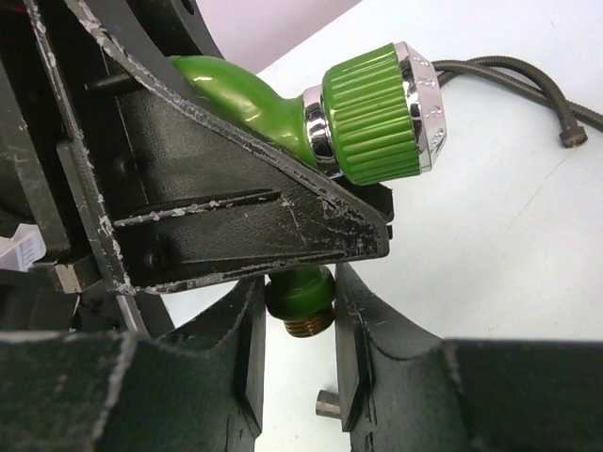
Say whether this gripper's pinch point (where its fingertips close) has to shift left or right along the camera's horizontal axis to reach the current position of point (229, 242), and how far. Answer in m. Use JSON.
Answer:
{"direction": "left", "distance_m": 0.023}

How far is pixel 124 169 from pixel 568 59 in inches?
21.48

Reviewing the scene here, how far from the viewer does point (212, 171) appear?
113 mm

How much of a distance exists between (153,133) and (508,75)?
1.562ft

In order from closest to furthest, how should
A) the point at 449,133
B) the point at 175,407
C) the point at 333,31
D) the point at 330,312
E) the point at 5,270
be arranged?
1. the point at 175,407
2. the point at 330,312
3. the point at 5,270
4. the point at 449,133
5. the point at 333,31

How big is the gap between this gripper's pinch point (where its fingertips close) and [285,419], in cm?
25.4

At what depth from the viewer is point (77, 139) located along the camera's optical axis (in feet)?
0.334

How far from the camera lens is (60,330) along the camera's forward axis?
1.076ft

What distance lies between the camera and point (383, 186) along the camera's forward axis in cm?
13.1

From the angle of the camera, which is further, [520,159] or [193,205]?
[520,159]

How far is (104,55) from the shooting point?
10.5 cm

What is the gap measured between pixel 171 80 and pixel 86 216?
4.8 centimetres

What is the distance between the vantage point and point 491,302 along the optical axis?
0.343 meters

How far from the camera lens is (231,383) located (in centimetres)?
7.8

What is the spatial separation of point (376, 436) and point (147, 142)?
0.101 m

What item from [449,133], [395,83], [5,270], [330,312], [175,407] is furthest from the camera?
[449,133]

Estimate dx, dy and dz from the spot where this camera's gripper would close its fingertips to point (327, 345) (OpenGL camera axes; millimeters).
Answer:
(23, -99, -217)

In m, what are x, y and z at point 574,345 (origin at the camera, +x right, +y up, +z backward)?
(0.025, -0.011, -0.034)

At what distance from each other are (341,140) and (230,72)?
0.039 m

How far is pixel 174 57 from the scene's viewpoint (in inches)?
4.28

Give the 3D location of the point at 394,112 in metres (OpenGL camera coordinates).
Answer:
(0.022, 0.029, -0.092)

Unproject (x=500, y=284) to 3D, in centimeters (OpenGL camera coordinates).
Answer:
(18.6, -5.4, -34.9)

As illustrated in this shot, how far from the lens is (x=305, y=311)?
0.130 metres

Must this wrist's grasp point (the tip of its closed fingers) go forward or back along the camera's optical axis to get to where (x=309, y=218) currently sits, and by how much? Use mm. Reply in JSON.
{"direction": "back", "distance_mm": 37}

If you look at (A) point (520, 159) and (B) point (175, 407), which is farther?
(A) point (520, 159)

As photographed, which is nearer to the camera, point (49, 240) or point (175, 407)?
point (175, 407)

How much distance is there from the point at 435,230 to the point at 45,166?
1.178ft
